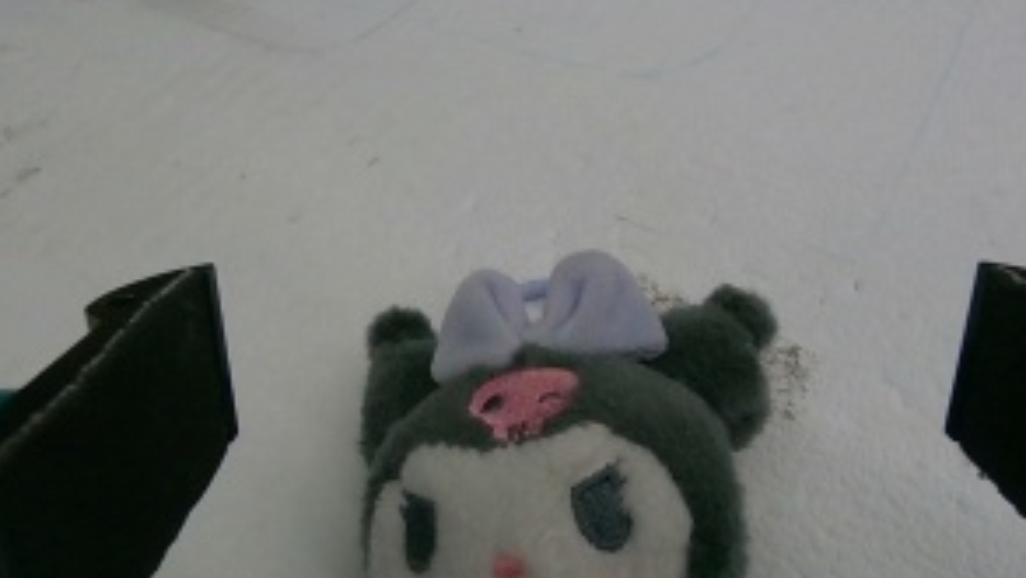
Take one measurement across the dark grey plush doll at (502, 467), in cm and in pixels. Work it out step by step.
Real size ≈ 5.9 cm
Opposite edges: (369, 467), (733, 467)
Size in the image = 733 - 369 = 364 px
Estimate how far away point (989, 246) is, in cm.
19.8
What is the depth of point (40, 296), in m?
0.225
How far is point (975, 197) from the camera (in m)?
0.211
